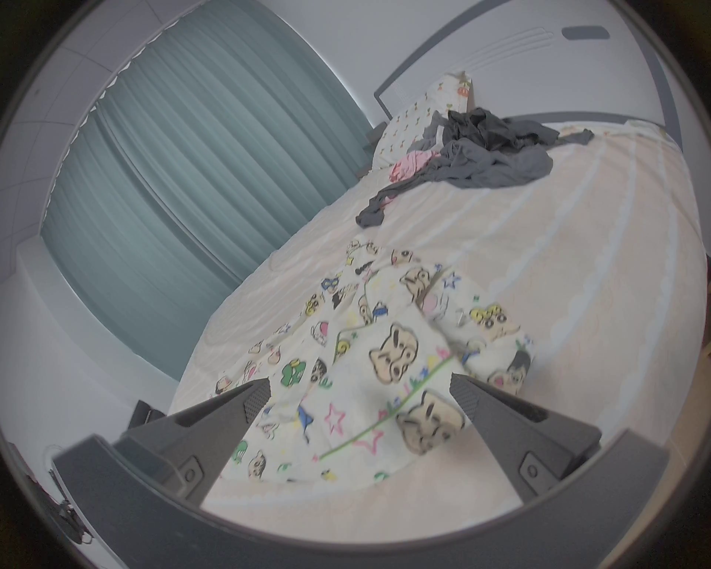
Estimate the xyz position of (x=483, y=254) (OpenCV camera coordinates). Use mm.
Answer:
(161, -38, 211)

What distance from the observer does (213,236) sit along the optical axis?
4.191 ft

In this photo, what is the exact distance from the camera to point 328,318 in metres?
0.298

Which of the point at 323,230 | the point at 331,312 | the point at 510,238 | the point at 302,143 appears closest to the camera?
the point at 510,238

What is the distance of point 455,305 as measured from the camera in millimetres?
191

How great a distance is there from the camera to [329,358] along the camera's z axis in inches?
9.60

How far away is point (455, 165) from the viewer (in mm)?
379

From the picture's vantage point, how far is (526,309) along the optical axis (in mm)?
139

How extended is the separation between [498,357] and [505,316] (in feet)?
0.129

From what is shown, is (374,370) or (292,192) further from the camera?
(292,192)

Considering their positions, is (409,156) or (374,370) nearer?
(374,370)

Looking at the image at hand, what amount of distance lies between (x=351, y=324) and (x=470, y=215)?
0.258m

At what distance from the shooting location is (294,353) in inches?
11.55

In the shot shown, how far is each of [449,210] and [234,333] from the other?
28.78 inches

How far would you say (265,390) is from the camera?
83 mm

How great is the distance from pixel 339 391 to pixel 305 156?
161.0 cm

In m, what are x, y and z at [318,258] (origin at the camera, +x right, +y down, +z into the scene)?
(-0.108, -0.078, 0.552)

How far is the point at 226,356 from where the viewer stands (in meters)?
0.506

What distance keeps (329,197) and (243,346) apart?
135.5 cm

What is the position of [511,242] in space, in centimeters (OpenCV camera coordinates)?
(19.4, -5.4, 19.5)

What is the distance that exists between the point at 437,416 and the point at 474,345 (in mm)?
73

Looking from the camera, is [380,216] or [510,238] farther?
[380,216]

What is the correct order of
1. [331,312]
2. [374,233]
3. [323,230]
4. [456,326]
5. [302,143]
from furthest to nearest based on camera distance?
1. [302,143]
2. [323,230]
3. [374,233]
4. [331,312]
5. [456,326]
